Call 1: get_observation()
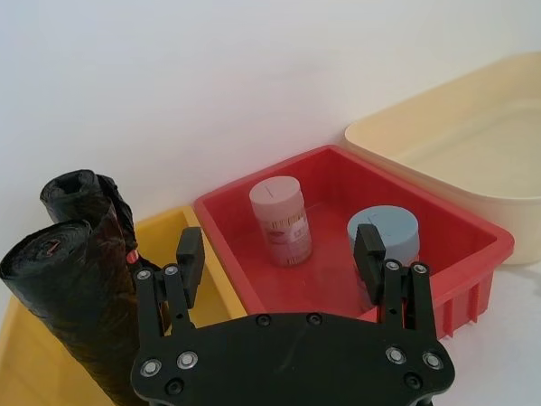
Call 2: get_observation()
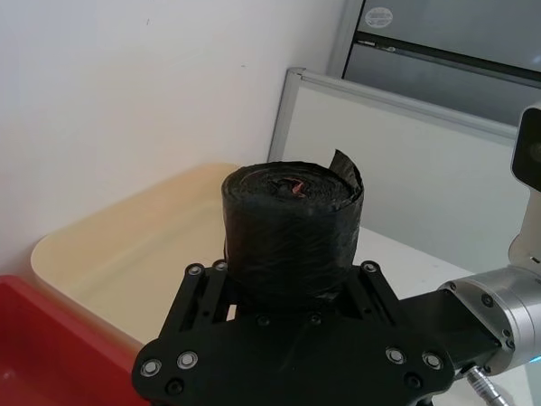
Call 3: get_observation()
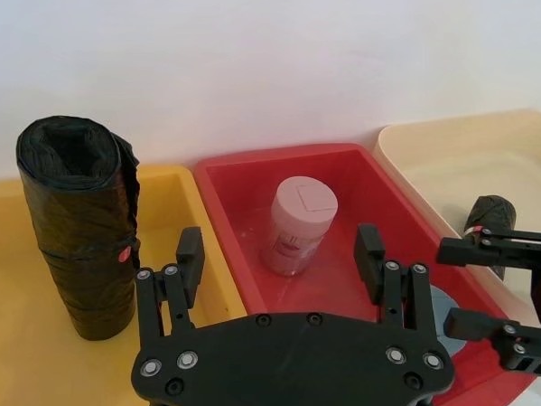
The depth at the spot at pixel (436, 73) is 38.9 centimeters.
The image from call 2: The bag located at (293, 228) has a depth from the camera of 11.6 centimeters.
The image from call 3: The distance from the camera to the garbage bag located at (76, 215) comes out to 15.1 centimeters.
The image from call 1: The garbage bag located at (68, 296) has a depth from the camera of 17.3 centimeters.
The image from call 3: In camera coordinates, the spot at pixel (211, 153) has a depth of 30.3 centimeters.
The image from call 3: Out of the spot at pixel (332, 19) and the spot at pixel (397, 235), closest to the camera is the spot at pixel (332, 19).
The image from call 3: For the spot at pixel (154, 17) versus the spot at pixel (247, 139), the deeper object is the spot at pixel (247, 139).
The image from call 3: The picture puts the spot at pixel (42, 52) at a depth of 19.3 centimeters.
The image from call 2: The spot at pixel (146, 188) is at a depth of 49.8 centimeters.
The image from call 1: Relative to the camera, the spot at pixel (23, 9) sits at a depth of 27.6 centimeters.
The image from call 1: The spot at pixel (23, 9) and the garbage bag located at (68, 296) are 24.1 centimeters apart.
